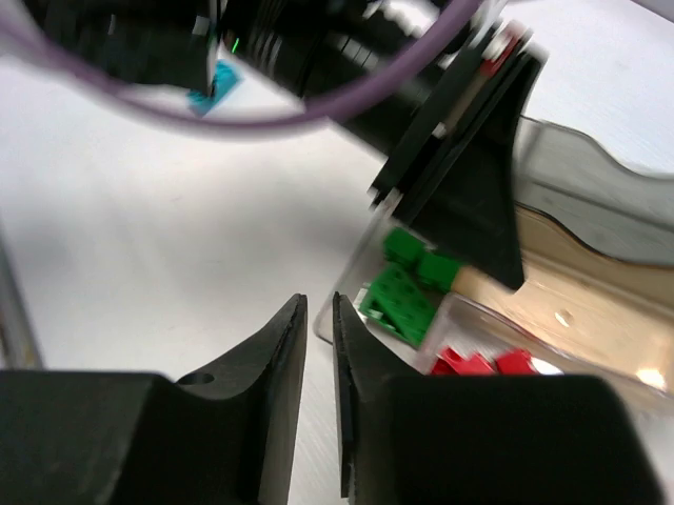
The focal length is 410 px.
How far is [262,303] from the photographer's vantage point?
0.387 metres

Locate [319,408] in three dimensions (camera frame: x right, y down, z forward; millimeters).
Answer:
(-15, 124, 341)

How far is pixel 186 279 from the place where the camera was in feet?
1.360

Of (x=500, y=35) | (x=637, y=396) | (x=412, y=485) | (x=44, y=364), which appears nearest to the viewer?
(x=412, y=485)

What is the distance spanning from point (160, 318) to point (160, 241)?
0.280ft

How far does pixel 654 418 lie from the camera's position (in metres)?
0.280

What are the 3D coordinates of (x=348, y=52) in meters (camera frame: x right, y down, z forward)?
(0.005, -0.093, 0.185)

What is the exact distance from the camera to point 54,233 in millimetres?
479

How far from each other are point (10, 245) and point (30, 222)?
0.114 feet

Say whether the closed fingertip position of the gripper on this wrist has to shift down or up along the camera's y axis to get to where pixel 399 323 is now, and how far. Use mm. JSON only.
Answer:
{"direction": "down", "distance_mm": 34}

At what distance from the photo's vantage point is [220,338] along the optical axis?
15.10 inches

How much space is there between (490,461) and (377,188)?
0.169 metres

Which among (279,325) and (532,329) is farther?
(532,329)

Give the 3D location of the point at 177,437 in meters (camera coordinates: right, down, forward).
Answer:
(-0.016, 0.017, 0.040)

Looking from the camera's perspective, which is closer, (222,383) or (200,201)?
(222,383)

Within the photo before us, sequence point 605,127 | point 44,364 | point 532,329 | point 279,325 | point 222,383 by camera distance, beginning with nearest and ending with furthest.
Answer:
point 222,383 < point 279,325 < point 532,329 < point 605,127 < point 44,364

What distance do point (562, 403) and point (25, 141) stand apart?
27.53 inches

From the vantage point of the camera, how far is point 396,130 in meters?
0.194

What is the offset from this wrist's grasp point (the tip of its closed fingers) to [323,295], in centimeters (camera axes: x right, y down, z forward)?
(-0.6, 1.7, 22.7)

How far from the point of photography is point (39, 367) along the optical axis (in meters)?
0.418

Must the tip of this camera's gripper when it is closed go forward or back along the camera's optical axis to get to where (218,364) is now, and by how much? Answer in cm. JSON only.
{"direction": "back", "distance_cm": 6.5}

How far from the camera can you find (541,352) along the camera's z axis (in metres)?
0.300

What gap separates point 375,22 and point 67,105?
0.545m

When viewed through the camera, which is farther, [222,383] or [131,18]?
[131,18]

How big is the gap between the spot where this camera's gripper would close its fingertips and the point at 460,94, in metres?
0.108

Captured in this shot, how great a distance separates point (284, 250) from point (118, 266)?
0.620 feet

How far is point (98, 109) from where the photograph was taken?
53.9 centimetres
